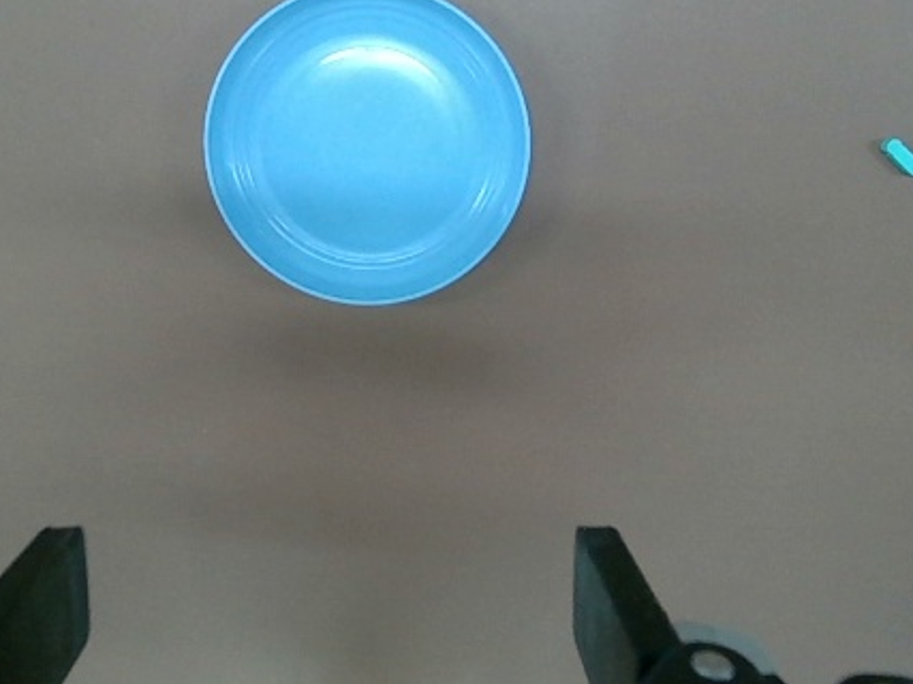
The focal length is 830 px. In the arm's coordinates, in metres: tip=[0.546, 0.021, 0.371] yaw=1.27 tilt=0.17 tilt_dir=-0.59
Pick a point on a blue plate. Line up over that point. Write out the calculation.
Blue plate: pixel (366, 135)
Where the gripper would land: (397, 181)
Error right in the picture ≈ -0.018 m
Error up in the picture ≈ 0.029 m
Picture right, in the arm's axes = (cos(yaw), sin(yaw)) = (cos(1.27), sin(1.27)) = (0.296, 0.955)
Picture up, in the arm's axes = (-sin(yaw), cos(yaw)) = (-0.955, 0.296)
Move = error right · picture right + error up · picture up = -0.018 · (0.296, 0.955) + 0.029 · (-0.955, 0.296) = (-0.033, -0.009) m
Target = tip + move = (0.546, 0.021) + (-0.033, -0.009) = (0.513, 0.012) m
Distance to move = √((-0.033)² + (-0.009)²) = 0.034 m
Lined up to begin with (within 0.02 m)? 0.034 ≥ 0.02, so no
